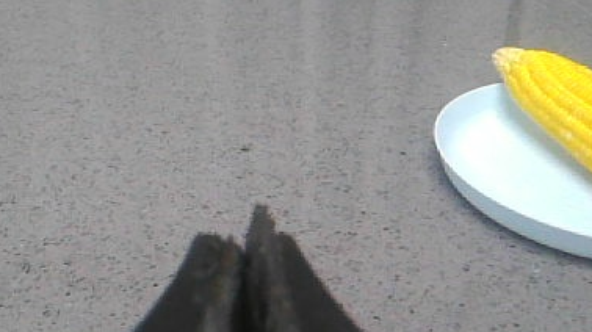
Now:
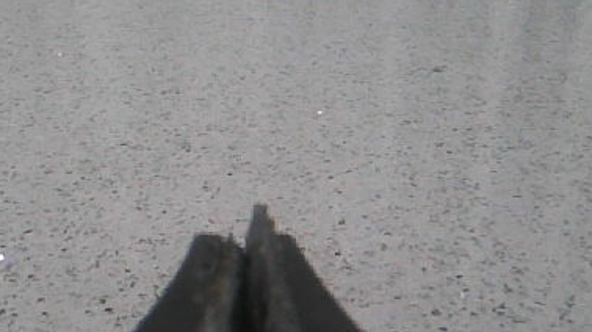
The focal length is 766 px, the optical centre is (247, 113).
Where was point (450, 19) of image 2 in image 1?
[256, 86]
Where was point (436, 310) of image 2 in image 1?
out of view
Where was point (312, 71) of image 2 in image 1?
[136, 162]
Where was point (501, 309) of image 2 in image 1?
out of view
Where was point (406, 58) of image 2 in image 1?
[218, 138]
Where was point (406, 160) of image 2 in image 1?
hidden
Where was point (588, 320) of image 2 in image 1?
out of view
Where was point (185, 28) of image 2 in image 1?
[15, 120]
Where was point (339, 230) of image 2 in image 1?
out of view
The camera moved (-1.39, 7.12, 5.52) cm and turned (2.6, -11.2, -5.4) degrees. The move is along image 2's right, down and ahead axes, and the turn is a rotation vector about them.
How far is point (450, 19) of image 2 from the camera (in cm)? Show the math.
Same point in image 1: (256, 86)
Lens distortion: small
With the camera's turn undone = (256, 86) rotated by (-2.6, 11.2, 5.4) degrees = (409, 129)
Disparity in y = 129 - 19 = 110 px
Pixels from centre = 129 - 113 = 16 px
Depth = (focal length * move down - pixels from centre * move ahead) / disparity = (766 * 7.12 - 16 * 5.52) / 110 = (5453.92 - 88.32) / 110 = 5365.6 / 110 = 48.8 cm
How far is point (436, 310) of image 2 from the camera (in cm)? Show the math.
Same point in image 1: out of view, so can't triangulate
Estimated depth ~ 23.3 cm
